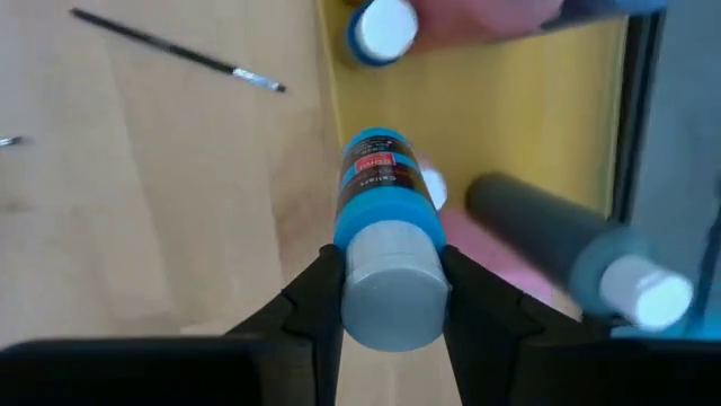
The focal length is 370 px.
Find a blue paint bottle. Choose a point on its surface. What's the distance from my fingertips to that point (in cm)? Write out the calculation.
Where the fingertips would meet: pixel (394, 263), depth ≈ 10.9 cm
Blue paint bottle: pixel (389, 237), depth ≈ 9.3 cm
Ahead = object depth - fingertip depth = 9.3 - 10.9 = -1.6 cm
Right of the fingertips ≈ -0.3 cm
Down from the fingertips ≈ -0.9 cm
Straight-line distance = √(ahead² + right² + down²) = √((-1.6)² + (-0.3)² + (-0.9)²) = 1.9 cm
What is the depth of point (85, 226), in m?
0.277
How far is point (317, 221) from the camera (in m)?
0.302
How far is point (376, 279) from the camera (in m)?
0.083
